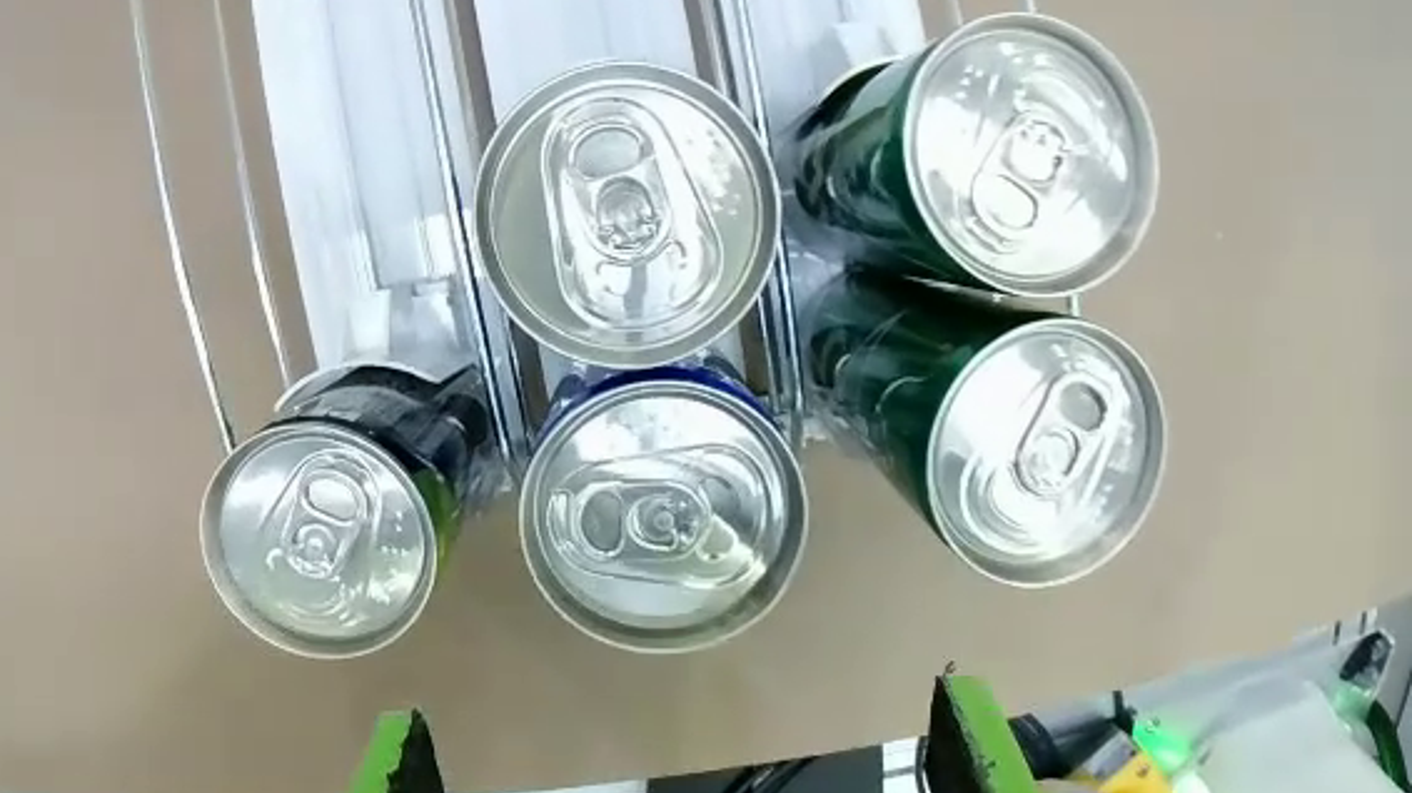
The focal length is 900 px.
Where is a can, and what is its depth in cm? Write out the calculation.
Location: (627, 200)
Opposite edges: (627, 63), (627, 367)
Size in the image = 367 - 63 = 304 px
True size: about 5.2 cm
Distance = focal length * true size / size in the image = 900 * 5.2 / 304 = 15.4 cm
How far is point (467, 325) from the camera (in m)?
0.285
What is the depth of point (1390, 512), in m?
0.309
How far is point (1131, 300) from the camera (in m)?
0.287
